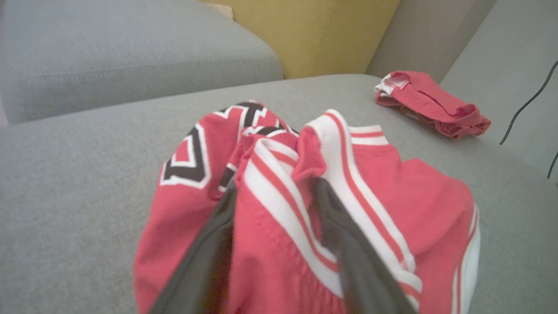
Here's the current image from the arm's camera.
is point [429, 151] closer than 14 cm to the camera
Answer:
No.
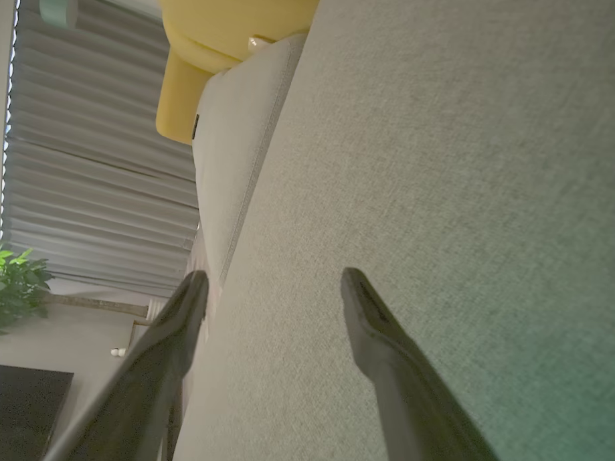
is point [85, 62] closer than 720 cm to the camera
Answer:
Yes.
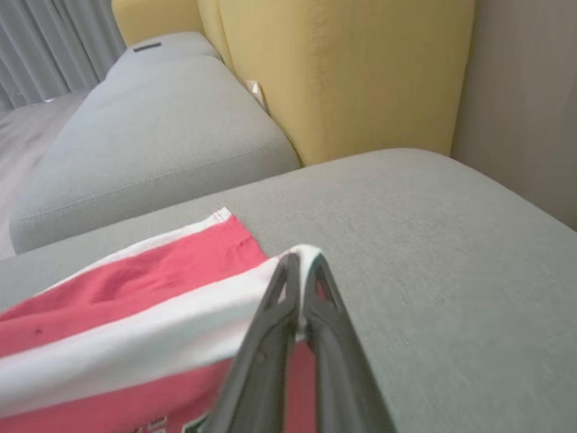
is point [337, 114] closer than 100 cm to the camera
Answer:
Yes.
